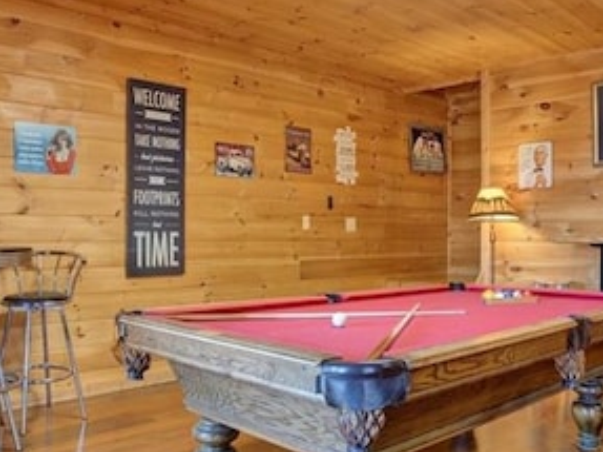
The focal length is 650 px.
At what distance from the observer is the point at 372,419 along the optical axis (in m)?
1.56

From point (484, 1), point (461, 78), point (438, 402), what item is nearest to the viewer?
point (438, 402)

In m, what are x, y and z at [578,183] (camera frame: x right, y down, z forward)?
(2.10, -0.32, 4.96)

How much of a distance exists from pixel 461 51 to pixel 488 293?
2.50 metres

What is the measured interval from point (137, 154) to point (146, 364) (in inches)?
89.8

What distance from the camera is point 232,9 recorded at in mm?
4022

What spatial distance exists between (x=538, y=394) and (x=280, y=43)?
3.16 m

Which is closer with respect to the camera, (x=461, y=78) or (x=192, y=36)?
(x=192, y=36)

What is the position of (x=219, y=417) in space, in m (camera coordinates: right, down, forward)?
(-0.27, 0.64, 2.16)

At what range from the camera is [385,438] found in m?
1.77

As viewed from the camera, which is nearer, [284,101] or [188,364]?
[188,364]

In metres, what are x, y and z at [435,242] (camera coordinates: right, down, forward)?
(1.36, 0.17, 6.59)

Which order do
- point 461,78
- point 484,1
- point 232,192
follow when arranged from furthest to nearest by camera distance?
point 461,78 > point 232,192 > point 484,1

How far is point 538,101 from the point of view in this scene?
17.0 ft

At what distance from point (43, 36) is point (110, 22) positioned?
45cm

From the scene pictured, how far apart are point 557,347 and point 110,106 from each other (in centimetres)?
307

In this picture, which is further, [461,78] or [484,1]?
[461,78]

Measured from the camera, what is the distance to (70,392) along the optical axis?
155 inches

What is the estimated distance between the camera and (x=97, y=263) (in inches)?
160

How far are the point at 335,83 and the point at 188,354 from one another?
4.01 meters

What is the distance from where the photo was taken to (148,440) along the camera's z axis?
317 cm

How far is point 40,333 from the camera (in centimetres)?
381

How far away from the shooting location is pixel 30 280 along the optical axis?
386 centimetres
